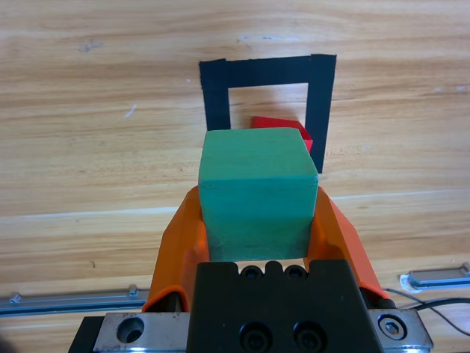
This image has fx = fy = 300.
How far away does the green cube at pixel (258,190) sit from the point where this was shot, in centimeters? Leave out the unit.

10.3

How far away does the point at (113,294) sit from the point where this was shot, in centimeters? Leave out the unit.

33.6

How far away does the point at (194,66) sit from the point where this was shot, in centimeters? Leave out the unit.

21.9

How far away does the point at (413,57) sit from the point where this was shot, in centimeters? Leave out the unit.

22.1

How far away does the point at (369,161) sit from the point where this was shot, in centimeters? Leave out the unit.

26.6

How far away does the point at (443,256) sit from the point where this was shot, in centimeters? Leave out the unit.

33.3

